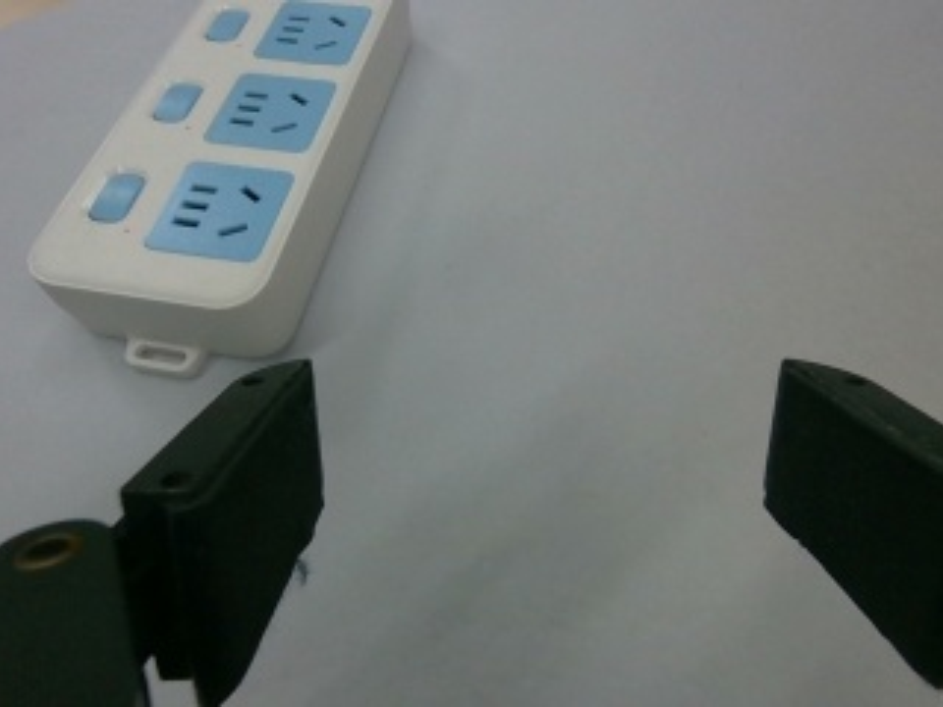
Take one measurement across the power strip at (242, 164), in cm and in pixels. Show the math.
Actual span ≈ 8.0 cm
Edges: (139, 94), (334, 227)
Apparent span = √((334 - 139)² + (227 - 94)²) = 236 px
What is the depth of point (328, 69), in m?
0.21
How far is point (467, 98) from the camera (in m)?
0.26
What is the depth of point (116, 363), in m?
0.19
